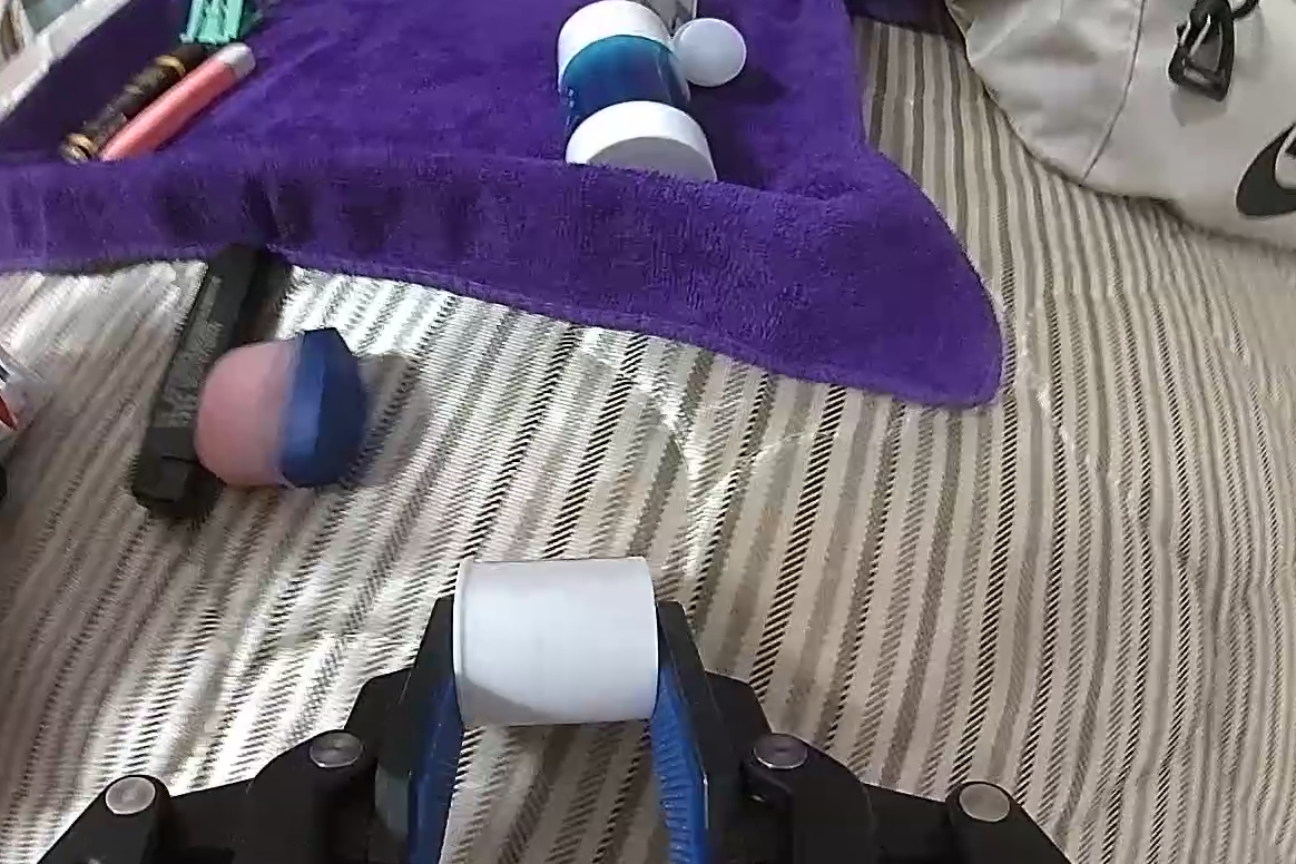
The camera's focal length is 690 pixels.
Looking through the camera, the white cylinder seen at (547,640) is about 4 in away.
